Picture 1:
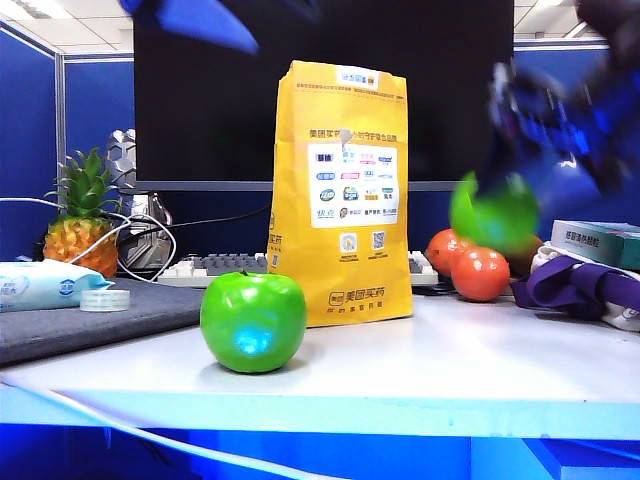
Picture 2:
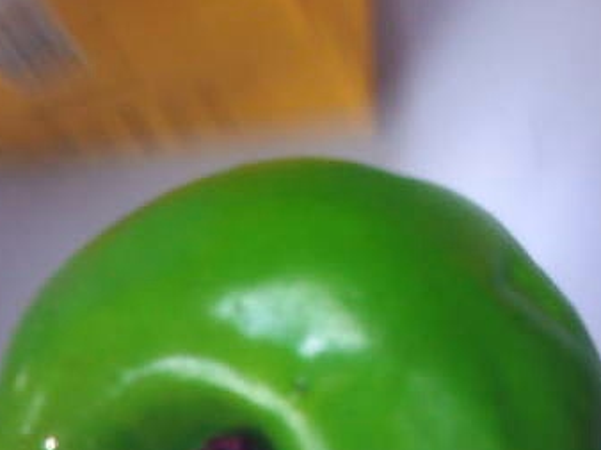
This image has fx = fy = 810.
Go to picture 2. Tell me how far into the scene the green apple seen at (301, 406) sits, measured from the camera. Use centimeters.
About 7.4 cm.
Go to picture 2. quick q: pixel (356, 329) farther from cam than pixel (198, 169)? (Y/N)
N.
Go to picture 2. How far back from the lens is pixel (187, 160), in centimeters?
About 28.6 cm.
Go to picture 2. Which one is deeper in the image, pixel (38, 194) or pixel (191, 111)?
Pixel (38, 194).
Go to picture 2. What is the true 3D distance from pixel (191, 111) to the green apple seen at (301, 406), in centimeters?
About 19.1 cm.
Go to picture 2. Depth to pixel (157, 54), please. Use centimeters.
About 22.1 cm.
